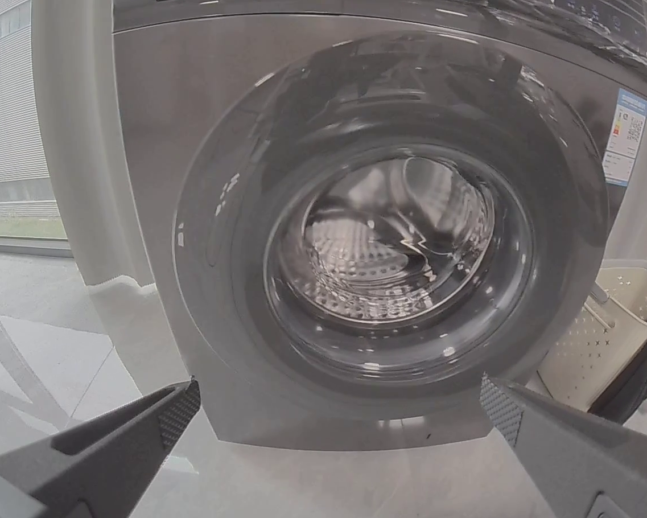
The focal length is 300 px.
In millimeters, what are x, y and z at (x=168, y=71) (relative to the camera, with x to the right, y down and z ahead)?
(-143, -167, 220)

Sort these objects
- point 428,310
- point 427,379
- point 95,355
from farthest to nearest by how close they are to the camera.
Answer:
point 95,355, point 428,310, point 427,379

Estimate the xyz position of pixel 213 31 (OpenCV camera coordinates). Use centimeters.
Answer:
(-9.6, -19.2, 20.2)

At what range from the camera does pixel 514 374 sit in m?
0.371

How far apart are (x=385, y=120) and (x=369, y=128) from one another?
0.017 m

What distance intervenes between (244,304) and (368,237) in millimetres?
380

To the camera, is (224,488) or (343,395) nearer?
(343,395)

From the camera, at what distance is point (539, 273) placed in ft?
1.010

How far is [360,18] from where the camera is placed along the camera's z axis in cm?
19.5

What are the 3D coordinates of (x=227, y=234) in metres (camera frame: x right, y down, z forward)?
(-0.093, -0.023, 0.281)

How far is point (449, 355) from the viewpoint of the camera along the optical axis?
394 millimetres

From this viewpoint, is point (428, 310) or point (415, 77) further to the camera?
point (428, 310)

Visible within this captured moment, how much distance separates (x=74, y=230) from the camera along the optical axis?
2.821 ft

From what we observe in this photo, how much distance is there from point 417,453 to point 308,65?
0.732m

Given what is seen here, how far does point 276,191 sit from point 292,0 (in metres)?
0.169

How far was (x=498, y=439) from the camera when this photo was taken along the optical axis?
1.921 feet

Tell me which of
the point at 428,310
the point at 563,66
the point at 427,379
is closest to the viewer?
the point at 563,66

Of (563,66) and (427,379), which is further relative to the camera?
(427,379)

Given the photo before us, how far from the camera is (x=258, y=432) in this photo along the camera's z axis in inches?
21.27

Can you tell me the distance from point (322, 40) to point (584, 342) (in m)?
0.820

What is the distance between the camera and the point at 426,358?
0.407 metres

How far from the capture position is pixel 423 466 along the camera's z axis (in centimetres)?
55.2

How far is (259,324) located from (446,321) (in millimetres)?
275
